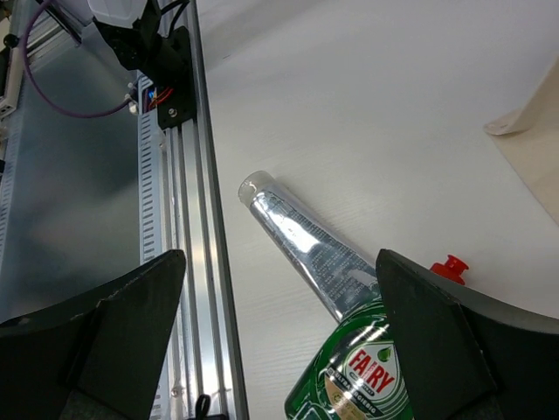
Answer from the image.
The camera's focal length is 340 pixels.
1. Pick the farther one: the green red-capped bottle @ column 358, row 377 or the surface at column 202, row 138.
The surface at column 202, row 138
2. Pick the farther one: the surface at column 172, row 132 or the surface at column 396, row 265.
The surface at column 172, row 132
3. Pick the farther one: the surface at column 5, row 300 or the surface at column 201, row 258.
The surface at column 5, row 300
